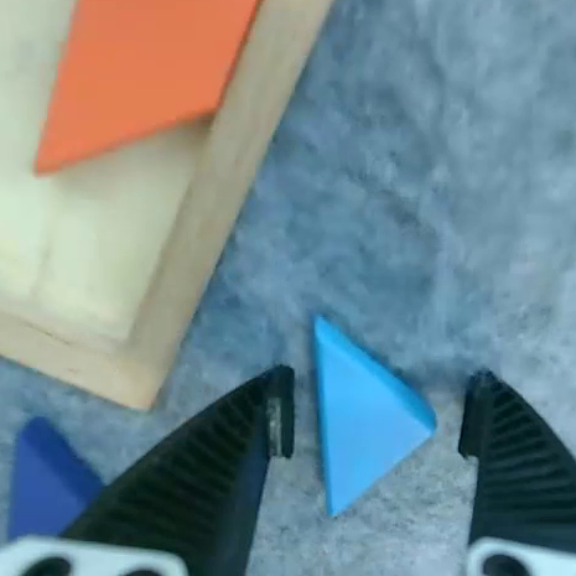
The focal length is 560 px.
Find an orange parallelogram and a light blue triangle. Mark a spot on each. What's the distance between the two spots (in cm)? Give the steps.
Orange parallelogram: at (154, 46), depth ≈ 8.6 cm
Light blue triangle: at (377, 420), depth ≈ 11.4 cm
Difference in the image plane ≈ 7.4 cm
Depth difference = 11.4 − 8.6 = 2.8 cm
Total distance = √(difference in the image plane² + depth difference²) = √(7.4² + 2.8²) = 7.9 cm
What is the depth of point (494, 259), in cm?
10.7
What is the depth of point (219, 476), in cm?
9.1
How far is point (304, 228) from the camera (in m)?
0.106
